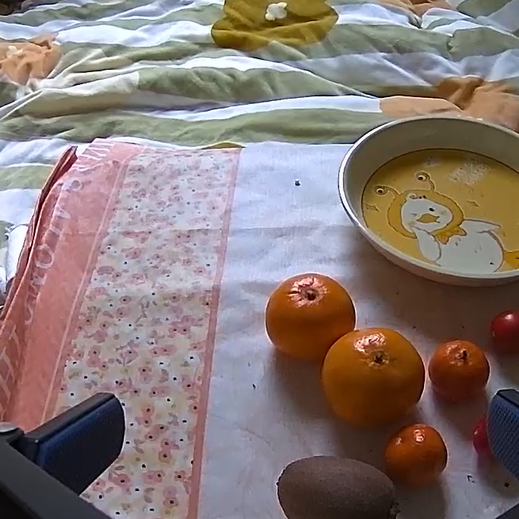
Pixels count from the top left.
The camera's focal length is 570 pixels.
Move the orange at (373, 375), not the camera: which way, horizontally, gets it centred in the image?
[A] right
[B] left
B
If a person carried the orange at (373, 375) to the cloth at (284, 228), would they be moving it farther from the camera or closer to the camera?
[A] closer
[B] farther
B
Across the image, toward the cloth at (284, 228), which way does the orange at (373, 375) need to go? Left or right?
[A] right
[B] left
B
Is the 80 mm opening of the gripper wide enough for the orange at (373, 375)?
[A] No
[B] Yes
B
The cloth at (284, 228) stays where it is. Does the orange at (373, 375) need to move up or down in the image to get there?
[A] down
[B] up
B
